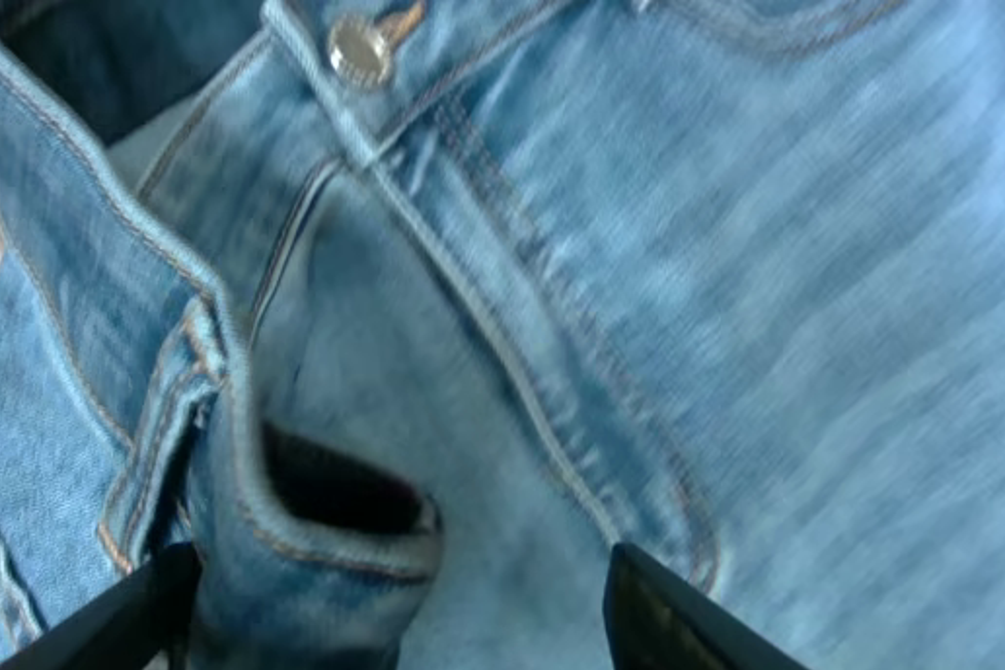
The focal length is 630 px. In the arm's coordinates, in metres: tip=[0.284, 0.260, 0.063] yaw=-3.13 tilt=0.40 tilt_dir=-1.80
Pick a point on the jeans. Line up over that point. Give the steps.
Jeans: at (606, 273)
Where the gripper would land: (381, 465)
Offset right in the image: about 0.062 m
Offset up in the image: about 0.050 m
Image right, in the arm's axes = (cos(yaw), sin(yaw)) = (cos(-3.13), sin(-3.13)) = (-1.000, -0.012)
Image up, in the arm's axes = (-sin(yaw), cos(yaw)) = (0.012, -1.000)
Move = offset right * image right + offset up * image up = 0.062 * (-1.000, -0.012) + 0.050 * (0.012, -1.000) = (-0.061, -0.051) m
Goal = tip + move = (0.284, 0.260) + (-0.061, -0.051) = (0.223, 0.209) m
Distance to move = sqrt((-0.061)^2 + (-0.051)^2) = 0.080 m
Lined up already (within 0.02 m)? 0.080 >= 0.02, so no
